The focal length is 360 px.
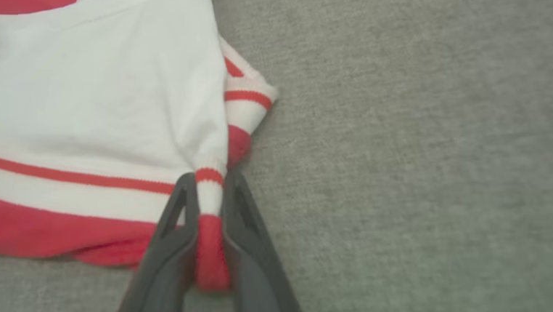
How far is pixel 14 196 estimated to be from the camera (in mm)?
105

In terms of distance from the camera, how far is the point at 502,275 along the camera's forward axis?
3.45 inches

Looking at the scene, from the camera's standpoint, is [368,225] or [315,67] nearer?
[368,225]

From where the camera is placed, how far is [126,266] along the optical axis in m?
0.10

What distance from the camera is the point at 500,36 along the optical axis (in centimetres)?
12.2

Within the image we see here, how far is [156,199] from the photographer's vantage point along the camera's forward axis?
0.10 meters

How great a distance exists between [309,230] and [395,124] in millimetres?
40

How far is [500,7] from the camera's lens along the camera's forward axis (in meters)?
0.13

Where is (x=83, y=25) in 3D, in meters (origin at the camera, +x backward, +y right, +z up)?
(-0.145, -0.086, 0.059)

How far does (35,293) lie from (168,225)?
0.184ft

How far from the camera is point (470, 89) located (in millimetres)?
113

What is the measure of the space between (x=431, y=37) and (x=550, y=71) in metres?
0.03

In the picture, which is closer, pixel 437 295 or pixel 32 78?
pixel 437 295

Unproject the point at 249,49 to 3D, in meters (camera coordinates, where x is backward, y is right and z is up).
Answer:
(-0.134, -0.011, 0.040)

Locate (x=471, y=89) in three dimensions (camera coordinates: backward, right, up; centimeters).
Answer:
(-11.3, 5.4, 1.9)

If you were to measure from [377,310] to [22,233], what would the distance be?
10.3cm

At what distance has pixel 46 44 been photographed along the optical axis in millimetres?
141

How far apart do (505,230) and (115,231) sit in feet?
0.32

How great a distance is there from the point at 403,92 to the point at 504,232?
4.5 cm

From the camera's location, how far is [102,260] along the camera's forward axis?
0.10 metres

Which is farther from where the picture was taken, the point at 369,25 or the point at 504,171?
the point at 369,25
